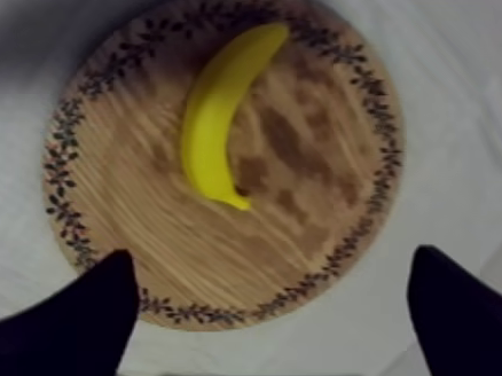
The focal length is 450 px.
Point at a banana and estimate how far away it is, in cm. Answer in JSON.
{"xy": [221, 112], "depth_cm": 28.9}
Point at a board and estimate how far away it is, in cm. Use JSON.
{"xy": [323, 177], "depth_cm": 38.1}
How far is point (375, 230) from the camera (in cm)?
41.7
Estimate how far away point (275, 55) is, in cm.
32.0
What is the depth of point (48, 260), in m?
0.322
